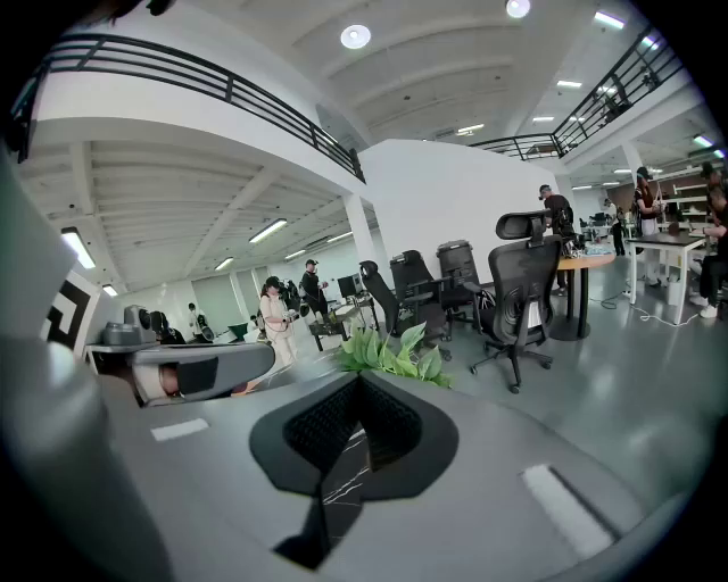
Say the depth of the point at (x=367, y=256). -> 9.9ft
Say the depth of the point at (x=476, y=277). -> 8.3ft
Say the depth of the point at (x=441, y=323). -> 4.8ft
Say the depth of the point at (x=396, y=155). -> 10.1ft
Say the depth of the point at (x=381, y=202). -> 11.5ft
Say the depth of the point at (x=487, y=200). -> 8.7ft
